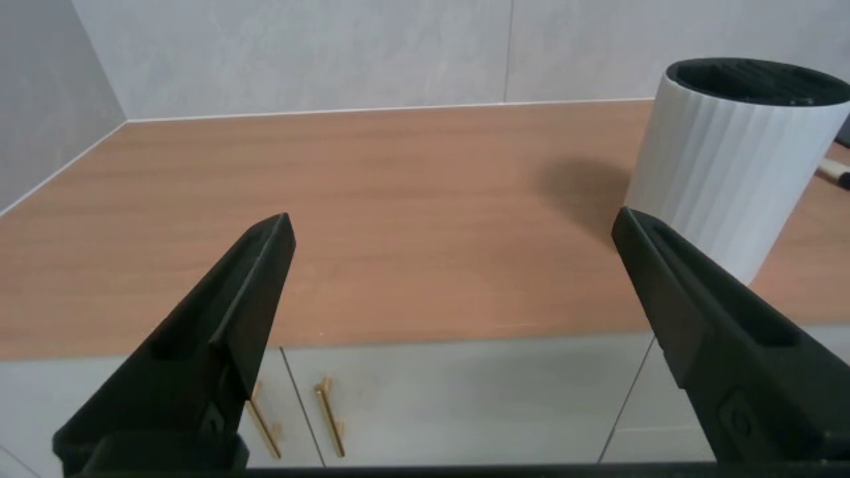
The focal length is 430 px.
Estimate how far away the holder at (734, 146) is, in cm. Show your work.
Physical span ≈ 15.4 cm
Edges: (655, 101), (805, 187)
Apparent span = √((805 - 655)² + (187 - 101)²) = 173 px
Distance from the camera = focal length · physical span / apparent span = 430 · 15.4 / 173 = 38.3 cm
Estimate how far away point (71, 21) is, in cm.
75.3
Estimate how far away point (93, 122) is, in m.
0.800
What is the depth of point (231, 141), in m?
0.793
